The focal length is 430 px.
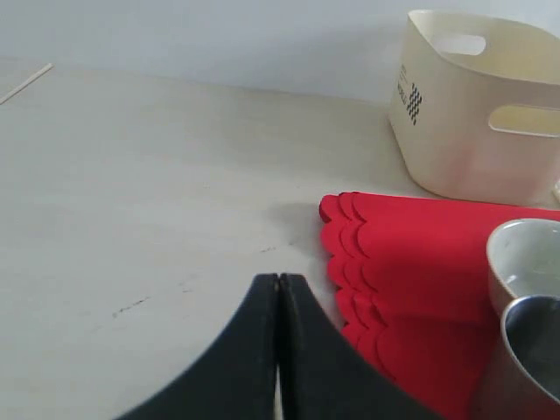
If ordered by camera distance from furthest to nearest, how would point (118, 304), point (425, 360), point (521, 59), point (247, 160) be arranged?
point (521, 59) → point (247, 160) → point (118, 304) → point (425, 360)

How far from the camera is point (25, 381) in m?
0.268

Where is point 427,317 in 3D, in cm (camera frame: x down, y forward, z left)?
(9.3, 32.0, -11.0)

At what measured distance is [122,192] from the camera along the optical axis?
16.87 inches

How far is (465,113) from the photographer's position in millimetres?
405

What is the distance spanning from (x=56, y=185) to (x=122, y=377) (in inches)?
9.09

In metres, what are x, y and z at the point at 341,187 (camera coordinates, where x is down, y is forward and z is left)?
(-0.003, 0.471, -0.069)

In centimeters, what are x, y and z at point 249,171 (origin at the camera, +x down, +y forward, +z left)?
(-2.1, 47.8, 3.2)

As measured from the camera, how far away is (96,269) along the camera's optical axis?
0.345m

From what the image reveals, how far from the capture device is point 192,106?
0.598 metres

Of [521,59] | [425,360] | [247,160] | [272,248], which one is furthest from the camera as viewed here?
[521,59]

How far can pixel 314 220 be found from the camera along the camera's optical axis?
0.419 meters

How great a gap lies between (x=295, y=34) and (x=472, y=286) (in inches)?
16.75

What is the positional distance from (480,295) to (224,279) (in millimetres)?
202

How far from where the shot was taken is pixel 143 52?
64.9cm

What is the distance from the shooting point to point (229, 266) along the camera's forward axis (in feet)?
1.179

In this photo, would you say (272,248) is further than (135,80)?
No

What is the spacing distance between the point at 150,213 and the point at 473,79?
319mm

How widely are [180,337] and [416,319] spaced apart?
0.170 meters

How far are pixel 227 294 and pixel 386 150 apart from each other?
303 millimetres

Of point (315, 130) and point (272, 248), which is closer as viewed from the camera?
point (272, 248)

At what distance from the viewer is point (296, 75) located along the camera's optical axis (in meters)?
0.653

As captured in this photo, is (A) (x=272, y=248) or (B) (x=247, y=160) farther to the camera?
(B) (x=247, y=160)
